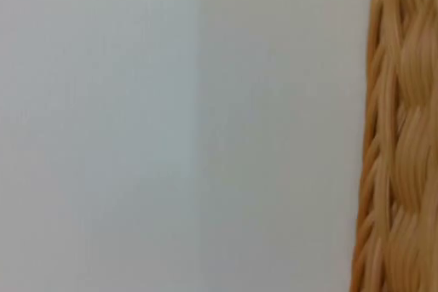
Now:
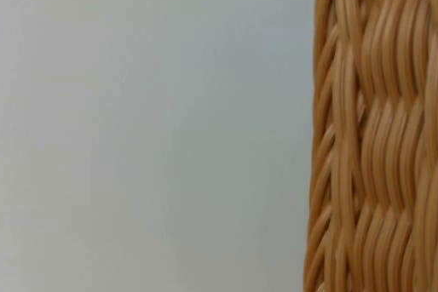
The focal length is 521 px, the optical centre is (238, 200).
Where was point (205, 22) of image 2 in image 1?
out of view
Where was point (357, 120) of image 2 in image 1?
moved
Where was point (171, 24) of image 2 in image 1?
out of view
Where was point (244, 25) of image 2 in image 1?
out of view
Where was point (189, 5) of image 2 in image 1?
out of view
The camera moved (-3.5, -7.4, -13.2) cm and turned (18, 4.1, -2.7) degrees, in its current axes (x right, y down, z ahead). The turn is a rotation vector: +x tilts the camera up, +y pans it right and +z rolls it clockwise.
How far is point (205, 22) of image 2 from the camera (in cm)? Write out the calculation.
Same point in image 1: out of view, so can't triangulate
Depth ≈ 28.0 cm
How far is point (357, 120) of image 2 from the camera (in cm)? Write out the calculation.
Same point in image 1: it moved, so can't triangulate
Depth ≈ 12.4 cm
